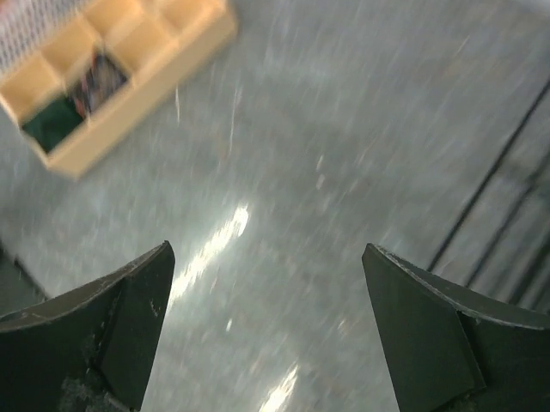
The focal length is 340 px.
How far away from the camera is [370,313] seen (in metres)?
0.378

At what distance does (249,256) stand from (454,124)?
0.295 m

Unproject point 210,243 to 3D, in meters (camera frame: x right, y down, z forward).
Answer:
(-0.080, 0.046, 0.423)

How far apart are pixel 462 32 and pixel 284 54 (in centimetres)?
22.9

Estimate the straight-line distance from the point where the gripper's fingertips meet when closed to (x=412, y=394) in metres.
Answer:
0.075

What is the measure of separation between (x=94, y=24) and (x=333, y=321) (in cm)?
52.1

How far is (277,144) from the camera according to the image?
434 mm

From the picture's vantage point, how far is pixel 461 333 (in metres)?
0.074

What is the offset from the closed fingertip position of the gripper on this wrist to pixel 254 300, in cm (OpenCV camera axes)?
(-2.0, 9.2, 25.2)

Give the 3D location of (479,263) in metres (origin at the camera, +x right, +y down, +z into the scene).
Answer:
(0.229, 0.063, 0.371)

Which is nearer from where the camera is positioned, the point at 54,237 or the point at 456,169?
the point at 456,169

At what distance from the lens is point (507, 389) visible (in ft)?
0.206

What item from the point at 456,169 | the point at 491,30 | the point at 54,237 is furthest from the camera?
the point at 54,237

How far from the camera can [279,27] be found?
1.525ft

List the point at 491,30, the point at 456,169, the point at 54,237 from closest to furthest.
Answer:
1. the point at 456,169
2. the point at 491,30
3. the point at 54,237

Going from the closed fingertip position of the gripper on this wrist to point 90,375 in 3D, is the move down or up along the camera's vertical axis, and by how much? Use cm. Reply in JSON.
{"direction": "down", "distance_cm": 2.0}

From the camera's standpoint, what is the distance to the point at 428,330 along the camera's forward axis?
0.089 meters

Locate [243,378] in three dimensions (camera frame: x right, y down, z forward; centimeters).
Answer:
(-3.4, 19.9, 38.7)

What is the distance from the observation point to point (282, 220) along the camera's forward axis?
1.359 ft

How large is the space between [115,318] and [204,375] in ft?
1.136

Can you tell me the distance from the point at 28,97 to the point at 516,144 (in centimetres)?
65.2

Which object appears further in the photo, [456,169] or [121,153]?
[121,153]

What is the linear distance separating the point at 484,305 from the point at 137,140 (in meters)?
0.470

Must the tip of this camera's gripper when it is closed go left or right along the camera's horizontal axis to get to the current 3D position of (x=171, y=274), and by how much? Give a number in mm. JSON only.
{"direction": "left", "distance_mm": 43}

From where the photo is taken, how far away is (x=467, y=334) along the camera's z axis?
2.82 inches

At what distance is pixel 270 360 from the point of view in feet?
1.266
